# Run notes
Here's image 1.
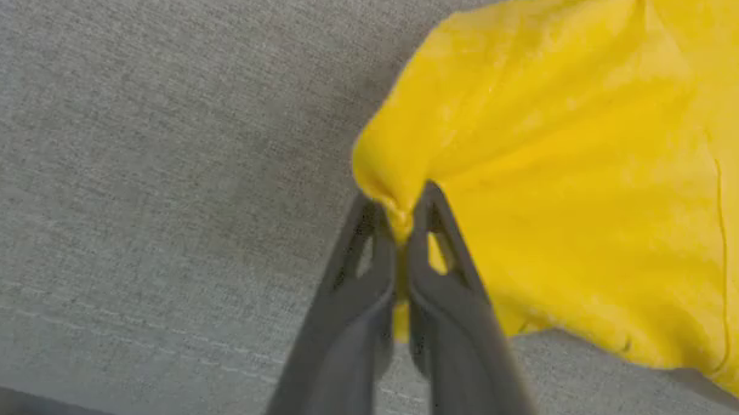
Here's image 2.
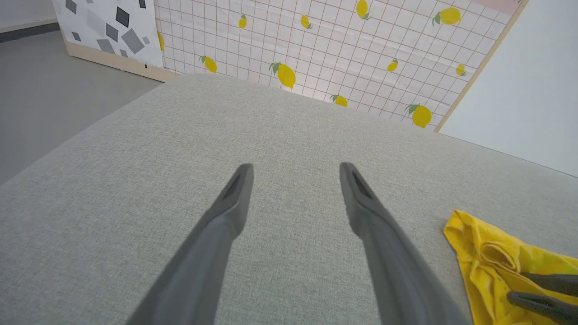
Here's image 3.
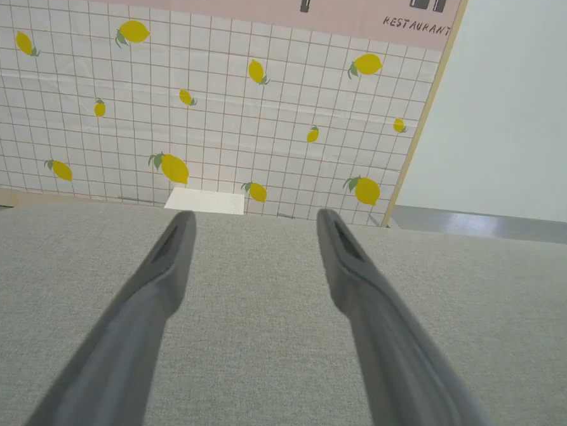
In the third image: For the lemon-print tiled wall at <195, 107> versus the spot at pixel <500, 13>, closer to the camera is the lemon-print tiled wall at <195, 107>.
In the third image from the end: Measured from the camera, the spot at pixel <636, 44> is 7.2 in away.
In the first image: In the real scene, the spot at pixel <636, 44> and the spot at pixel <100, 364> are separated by 7.4 in, point to point.
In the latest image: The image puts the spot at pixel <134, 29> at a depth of 26.5 in.
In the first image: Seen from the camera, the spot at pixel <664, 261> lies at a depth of 8.2 in.
